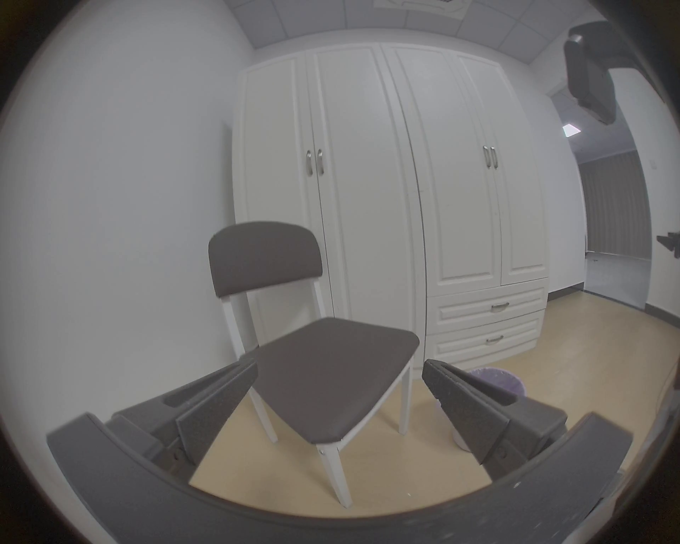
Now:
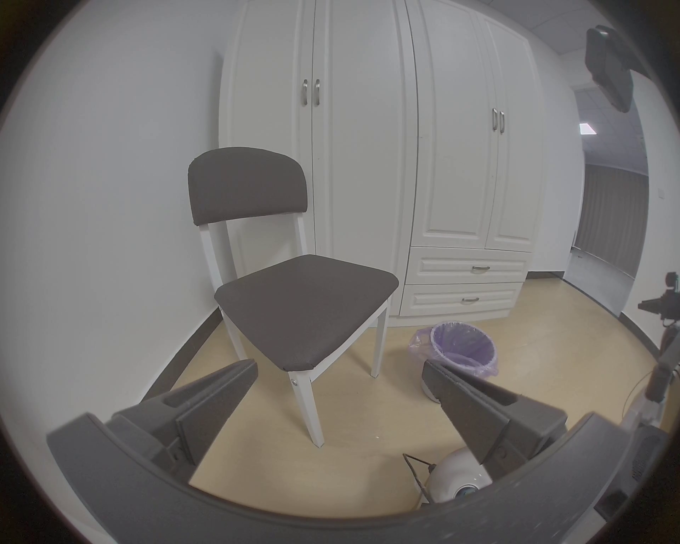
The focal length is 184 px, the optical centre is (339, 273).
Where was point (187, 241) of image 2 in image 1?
[208, 305]
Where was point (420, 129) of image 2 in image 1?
[419, 183]
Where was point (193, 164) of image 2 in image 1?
[213, 240]
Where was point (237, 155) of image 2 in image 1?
[254, 230]
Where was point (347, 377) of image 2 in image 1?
[374, 436]
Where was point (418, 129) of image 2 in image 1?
[417, 183]
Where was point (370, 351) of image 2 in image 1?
[396, 408]
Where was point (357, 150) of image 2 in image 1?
[364, 213]
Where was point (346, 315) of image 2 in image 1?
[369, 384]
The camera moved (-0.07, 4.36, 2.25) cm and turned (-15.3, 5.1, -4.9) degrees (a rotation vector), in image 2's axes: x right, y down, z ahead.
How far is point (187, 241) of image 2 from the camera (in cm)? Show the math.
In image 1: (208, 305)
Lens distortion: too large to triangulate
Depth ≈ 70.0 cm
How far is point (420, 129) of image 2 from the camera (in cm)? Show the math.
In image 1: (419, 183)
Lens distortion: too large to triangulate
Depth ≈ 55.2 cm
